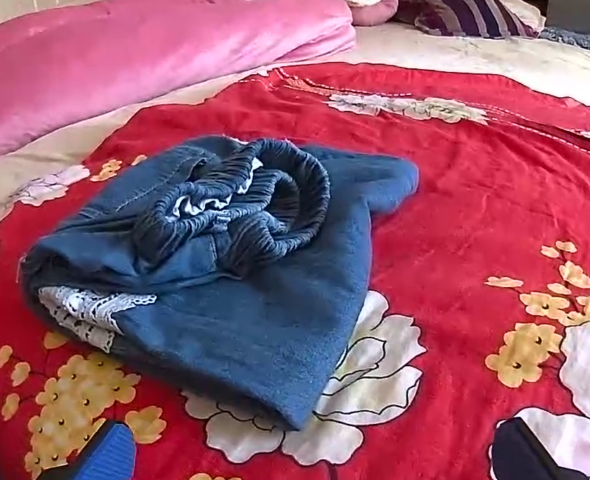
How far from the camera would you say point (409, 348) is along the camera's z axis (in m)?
0.204

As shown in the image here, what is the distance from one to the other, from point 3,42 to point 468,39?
1.271m

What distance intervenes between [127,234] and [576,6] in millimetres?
2091

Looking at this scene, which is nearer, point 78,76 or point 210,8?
point 78,76

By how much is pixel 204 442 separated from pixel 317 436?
5.1 centimetres

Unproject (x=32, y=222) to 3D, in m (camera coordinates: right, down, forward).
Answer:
(-0.238, -0.023, 0.354)

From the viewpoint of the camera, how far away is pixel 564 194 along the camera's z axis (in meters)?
0.330

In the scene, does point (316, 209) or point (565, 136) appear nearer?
point (316, 209)

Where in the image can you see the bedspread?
[561, 189]

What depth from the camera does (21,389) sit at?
219mm

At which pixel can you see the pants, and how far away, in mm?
(223, 275), 246 mm

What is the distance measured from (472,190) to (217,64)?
2.124 ft

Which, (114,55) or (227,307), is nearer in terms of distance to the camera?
(227,307)

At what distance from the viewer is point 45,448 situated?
0.188 meters

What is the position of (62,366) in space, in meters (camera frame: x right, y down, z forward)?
(-0.136, 0.069, 0.225)

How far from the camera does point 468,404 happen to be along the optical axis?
175 mm

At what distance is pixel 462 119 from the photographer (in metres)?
0.457

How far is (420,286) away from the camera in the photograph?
23.9 cm

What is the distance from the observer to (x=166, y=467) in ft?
0.561
